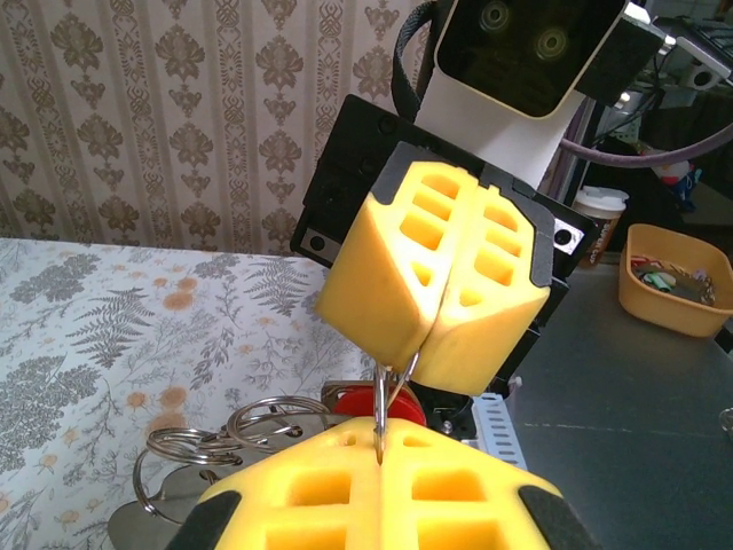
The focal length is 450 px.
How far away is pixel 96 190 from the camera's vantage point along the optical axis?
0.751m

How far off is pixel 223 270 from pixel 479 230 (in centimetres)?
65.1

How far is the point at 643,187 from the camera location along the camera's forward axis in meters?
1.106

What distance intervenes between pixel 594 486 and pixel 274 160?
627mm

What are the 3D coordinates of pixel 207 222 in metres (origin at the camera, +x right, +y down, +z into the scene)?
(-0.289, -0.094, 0.792)

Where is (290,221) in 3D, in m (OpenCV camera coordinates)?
(-0.143, -0.096, 0.795)

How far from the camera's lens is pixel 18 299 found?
0.607 meters

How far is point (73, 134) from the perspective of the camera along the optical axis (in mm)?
696

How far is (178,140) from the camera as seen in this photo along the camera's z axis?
706 mm

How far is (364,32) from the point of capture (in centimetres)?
62.4

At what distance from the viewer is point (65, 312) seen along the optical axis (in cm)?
59.7

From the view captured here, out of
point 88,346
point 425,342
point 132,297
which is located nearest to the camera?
point 425,342

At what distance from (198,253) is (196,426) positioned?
0.345m

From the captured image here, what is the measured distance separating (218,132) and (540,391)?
605 mm

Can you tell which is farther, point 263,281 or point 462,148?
point 263,281

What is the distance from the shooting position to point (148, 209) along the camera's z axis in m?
0.773

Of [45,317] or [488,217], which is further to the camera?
[45,317]

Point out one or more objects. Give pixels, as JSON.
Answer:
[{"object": "keyring", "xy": [379, 395]}]
